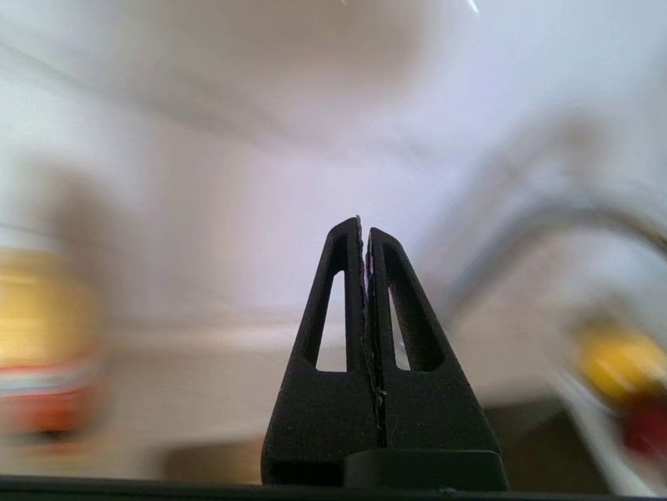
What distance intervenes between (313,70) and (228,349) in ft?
0.981

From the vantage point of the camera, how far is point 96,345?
1.304ft

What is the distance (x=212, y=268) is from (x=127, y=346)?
129mm

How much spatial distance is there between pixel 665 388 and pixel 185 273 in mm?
553

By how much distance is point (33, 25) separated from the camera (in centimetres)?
19.4

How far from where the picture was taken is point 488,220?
429 millimetres

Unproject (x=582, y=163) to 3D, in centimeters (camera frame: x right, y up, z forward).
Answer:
(21.6, 7.6, 40.0)

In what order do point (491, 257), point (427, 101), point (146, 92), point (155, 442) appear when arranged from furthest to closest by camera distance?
point (491, 257), point (155, 442), point (427, 101), point (146, 92)

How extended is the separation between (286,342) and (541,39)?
0.352m

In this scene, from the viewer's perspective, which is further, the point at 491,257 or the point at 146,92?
the point at 491,257

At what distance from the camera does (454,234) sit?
43.2 cm

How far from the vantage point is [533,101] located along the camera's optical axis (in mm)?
323

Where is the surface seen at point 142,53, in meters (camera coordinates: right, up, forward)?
(-0.093, 0.096, 0.217)

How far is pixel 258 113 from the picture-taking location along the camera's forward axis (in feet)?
0.866

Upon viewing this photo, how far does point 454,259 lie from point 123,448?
35.3 cm

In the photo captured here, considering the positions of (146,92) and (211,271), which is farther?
(211,271)

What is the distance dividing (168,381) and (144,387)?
2.2cm

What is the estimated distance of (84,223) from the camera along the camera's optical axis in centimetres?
29.0

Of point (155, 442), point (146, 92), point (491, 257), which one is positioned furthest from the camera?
point (491, 257)

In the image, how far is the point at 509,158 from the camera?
14.40 inches

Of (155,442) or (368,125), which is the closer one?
(368,125)

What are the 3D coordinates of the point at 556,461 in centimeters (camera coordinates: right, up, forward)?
(29.1, -27.5, 59.2)

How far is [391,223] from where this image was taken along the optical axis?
38.8cm
